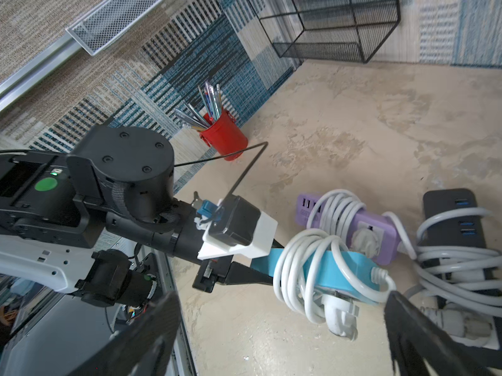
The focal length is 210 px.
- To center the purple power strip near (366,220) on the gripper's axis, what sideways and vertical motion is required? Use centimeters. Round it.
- 11 cm right, 7 cm down.
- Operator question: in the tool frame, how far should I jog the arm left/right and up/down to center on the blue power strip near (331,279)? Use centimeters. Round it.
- 4 cm right, 7 cm down.
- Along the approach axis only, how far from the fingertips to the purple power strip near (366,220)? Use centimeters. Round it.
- Approx. 17 cm.
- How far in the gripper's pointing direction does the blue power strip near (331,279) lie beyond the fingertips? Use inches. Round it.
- Approx. 3 in.
